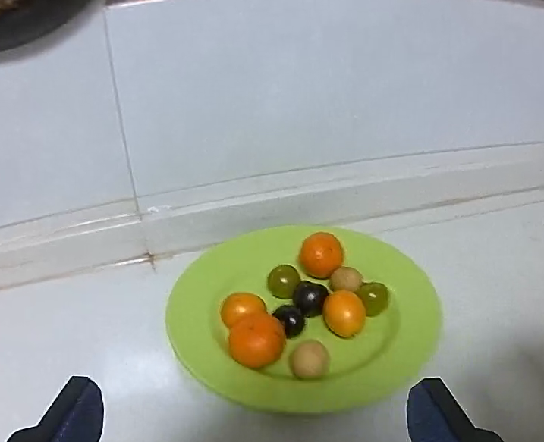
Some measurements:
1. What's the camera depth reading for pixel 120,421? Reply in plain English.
Somewhere near 11.3 in.
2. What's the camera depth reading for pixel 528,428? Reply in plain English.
Somewhere near 10.4 in.
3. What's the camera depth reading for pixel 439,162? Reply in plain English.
Somewhere near 20.0 in.
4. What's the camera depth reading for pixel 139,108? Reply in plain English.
Somewhere near 15.4 in.
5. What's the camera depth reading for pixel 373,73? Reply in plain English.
Somewhere near 17.1 in.
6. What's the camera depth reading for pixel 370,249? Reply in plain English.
Somewhere near 16.6 in.
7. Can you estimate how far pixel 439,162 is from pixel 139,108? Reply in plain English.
My estimate is 13.0 in.
